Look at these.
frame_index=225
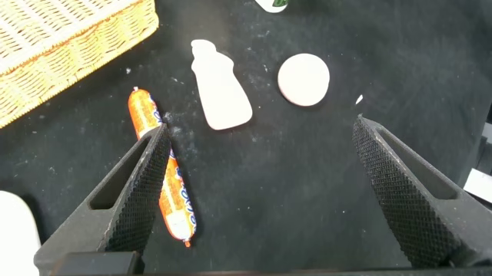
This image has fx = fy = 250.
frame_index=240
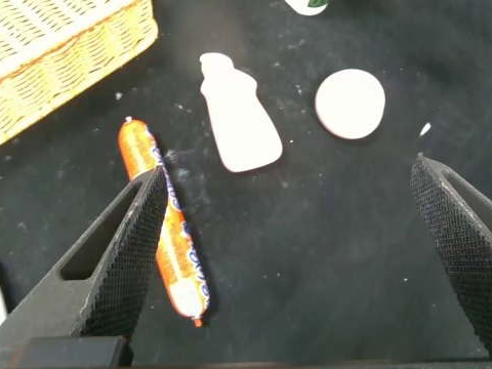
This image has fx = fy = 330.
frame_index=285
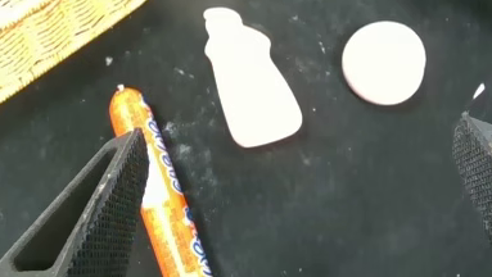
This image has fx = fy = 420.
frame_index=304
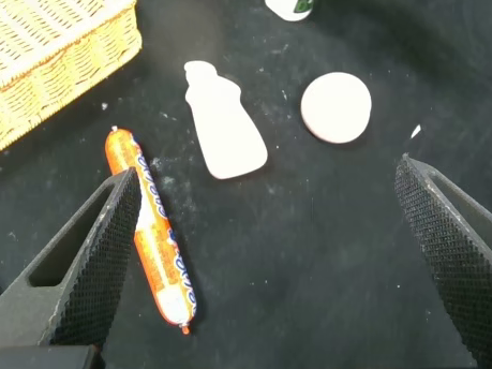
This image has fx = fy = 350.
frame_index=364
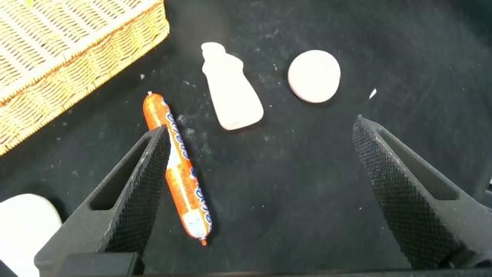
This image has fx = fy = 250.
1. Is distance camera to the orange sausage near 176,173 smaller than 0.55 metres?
yes
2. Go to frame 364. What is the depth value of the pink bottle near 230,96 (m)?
0.292
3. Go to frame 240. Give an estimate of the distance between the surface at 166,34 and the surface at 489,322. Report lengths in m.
0.352
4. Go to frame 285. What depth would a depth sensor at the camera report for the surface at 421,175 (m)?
0.324
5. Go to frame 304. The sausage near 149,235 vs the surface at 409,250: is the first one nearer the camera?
yes
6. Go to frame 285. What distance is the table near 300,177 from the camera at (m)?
0.312
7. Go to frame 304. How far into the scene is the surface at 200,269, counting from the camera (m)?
0.282
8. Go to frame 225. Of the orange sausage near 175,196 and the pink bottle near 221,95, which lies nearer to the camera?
orange sausage
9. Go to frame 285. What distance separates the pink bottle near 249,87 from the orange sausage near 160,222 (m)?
0.116
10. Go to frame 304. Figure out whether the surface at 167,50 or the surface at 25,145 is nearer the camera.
surface at 25,145
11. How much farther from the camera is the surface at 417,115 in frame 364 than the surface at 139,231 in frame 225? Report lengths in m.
0.275
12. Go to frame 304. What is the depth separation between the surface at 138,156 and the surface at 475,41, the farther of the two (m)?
0.159
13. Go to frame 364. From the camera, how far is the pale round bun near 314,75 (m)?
0.317
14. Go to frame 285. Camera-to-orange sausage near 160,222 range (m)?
0.265
